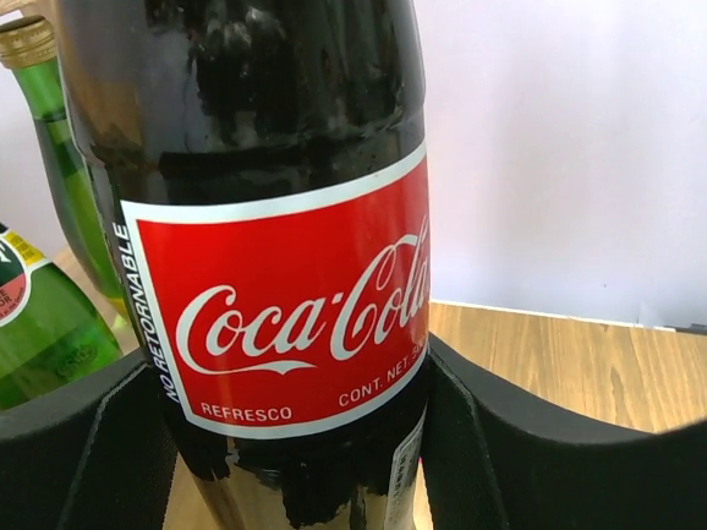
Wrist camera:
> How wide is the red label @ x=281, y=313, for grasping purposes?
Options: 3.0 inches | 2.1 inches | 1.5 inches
2.1 inches
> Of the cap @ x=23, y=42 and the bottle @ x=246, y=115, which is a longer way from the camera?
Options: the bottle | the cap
the cap
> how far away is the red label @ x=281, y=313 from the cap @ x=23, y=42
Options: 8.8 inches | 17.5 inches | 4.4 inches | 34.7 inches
8.8 inches
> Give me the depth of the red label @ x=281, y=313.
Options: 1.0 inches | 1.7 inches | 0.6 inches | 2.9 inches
2.9 inches
